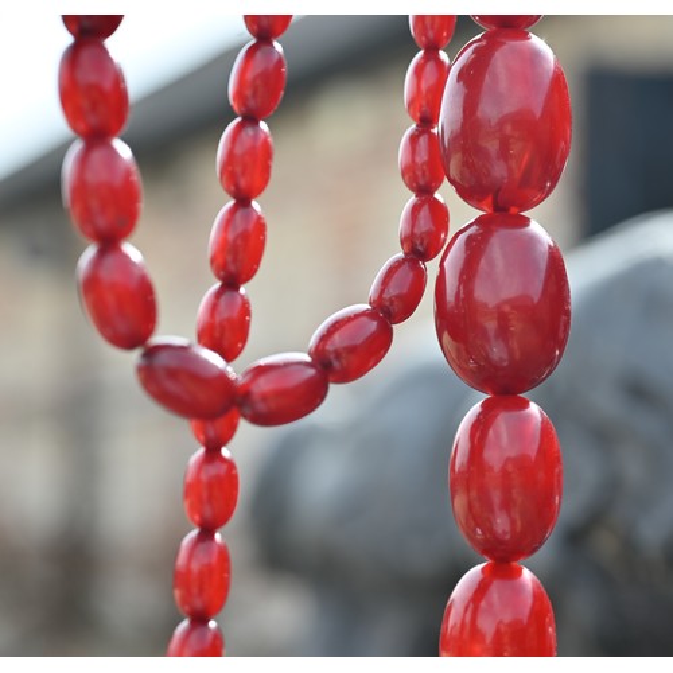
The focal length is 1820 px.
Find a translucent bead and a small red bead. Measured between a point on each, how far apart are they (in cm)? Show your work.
Translucent bead: at (506, 478), depth ≈ 27.7 cm
Small red bead: at (498, 615), depth ≈ 28.1 cm
Offset across the image ≈ 2.1 cm
Depth offset = 28.1 - 27.7 = 0.4 cm
Total distance = √(offset across the image² + depth offset²) = √(2.1² + 0.4²) = 2.1 cm
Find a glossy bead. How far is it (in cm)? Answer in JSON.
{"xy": [505, 121], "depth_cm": 27.3}
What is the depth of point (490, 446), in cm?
27.9
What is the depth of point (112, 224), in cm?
25.6
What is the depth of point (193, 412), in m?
0.256
